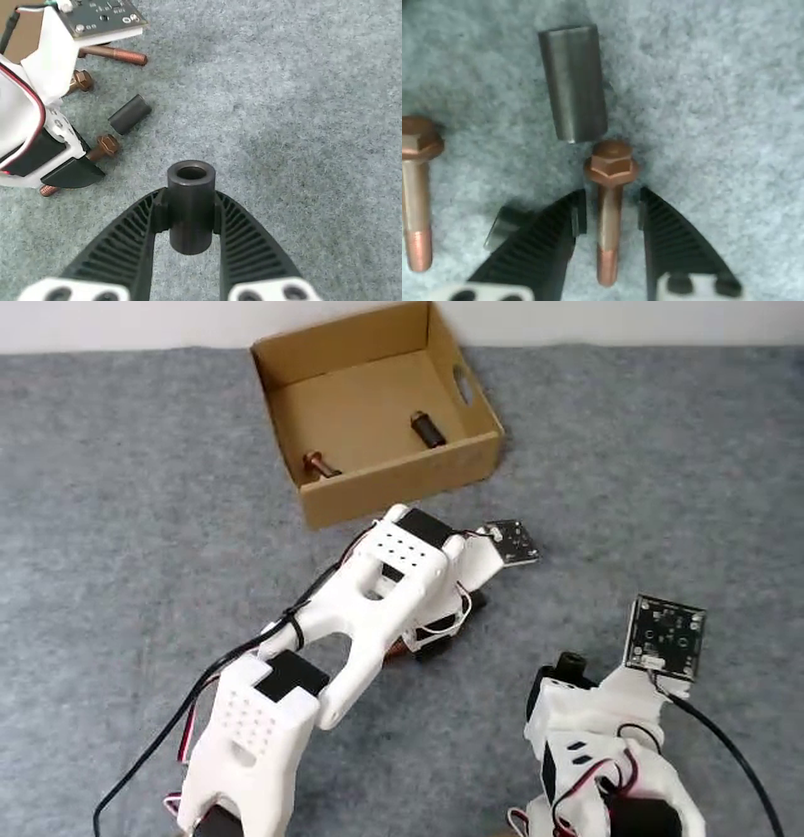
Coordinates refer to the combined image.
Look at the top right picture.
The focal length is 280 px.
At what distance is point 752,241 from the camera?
0.446 feet

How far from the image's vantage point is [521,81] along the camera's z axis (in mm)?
99

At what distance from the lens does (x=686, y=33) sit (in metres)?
0.09

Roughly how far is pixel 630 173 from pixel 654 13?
0.05 metres

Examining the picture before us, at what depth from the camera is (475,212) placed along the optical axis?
0.12 metres

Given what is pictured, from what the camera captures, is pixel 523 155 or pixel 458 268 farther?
pixel 458 268

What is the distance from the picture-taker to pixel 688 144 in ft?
0.37

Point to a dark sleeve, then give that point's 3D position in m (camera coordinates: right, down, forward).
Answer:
(572, 82), at (-0.009, -0.021, 0.085)

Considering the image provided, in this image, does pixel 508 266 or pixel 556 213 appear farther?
pixel 556 213

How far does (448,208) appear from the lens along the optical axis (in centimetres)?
12.2

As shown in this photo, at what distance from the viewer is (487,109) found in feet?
0.34

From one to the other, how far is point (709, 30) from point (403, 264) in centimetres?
16.7

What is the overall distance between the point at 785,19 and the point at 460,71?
0.11 m

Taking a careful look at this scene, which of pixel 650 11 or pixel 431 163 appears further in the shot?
pixel 431 163

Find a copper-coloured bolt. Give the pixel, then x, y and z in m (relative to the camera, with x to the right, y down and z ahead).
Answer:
(610,165), at (0.003, 0.005, 0.098)

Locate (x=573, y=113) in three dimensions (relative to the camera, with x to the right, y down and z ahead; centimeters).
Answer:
(-0.9, -1.2, 8.8)

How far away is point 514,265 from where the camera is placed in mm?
86

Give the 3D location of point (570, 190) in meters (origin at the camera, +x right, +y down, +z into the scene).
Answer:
(-0.013, 0.017, 0.120)

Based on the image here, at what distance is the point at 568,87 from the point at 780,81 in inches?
3.00
